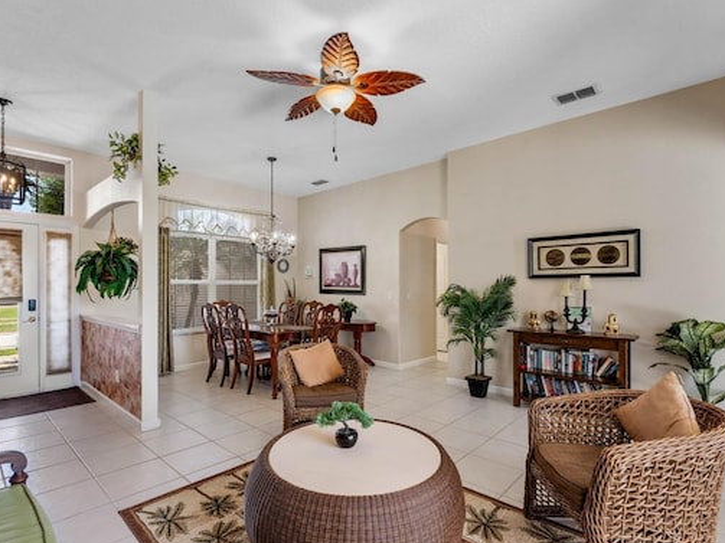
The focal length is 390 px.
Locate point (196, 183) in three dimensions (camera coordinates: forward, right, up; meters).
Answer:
(6.14, -2.63, 1.38)

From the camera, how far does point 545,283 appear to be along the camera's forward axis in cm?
438

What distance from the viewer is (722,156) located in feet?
11.2

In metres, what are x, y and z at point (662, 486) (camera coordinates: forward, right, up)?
(1.55, 1.18, -0.85)

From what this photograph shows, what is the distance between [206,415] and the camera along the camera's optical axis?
3797mm

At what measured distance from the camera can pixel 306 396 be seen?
121 inches

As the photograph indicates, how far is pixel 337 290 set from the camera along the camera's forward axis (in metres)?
6.85

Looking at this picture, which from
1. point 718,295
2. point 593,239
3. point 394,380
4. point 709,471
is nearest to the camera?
point 709,471

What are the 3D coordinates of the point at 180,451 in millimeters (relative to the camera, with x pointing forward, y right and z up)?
(2983, -1426, -1415)

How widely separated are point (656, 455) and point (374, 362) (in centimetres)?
497

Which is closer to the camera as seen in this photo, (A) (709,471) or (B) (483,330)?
(A) (709,471)

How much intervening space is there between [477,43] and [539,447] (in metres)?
2.70

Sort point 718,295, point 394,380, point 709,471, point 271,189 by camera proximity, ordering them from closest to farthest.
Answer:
point 709,471 < point 718,295 < point 394,380 < point 271,189

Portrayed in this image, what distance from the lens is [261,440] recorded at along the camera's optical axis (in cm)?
321

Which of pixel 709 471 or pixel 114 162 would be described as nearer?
pixel 709 471

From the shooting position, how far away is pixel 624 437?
2106 millimetres

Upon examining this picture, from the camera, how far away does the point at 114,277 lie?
3718 mm

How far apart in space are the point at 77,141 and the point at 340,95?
3748mm

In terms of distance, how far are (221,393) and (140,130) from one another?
295 centimetres

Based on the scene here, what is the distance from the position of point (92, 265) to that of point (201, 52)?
7.33 feet

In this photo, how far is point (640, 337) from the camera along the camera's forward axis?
375 centimetres

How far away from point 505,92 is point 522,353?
8.59 feet

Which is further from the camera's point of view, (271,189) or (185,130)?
(271,189)
